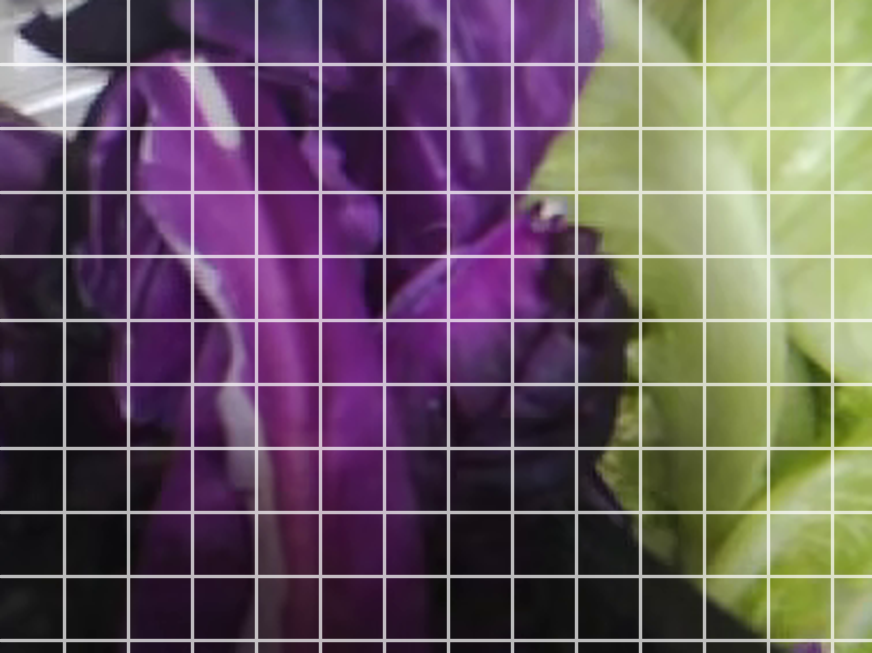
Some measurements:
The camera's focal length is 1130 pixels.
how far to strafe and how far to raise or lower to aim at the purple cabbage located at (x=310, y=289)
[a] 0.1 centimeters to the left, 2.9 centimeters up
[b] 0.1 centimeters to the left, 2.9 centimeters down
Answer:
[a] 0.1 centimeters to the left, 2.9 centimeters up
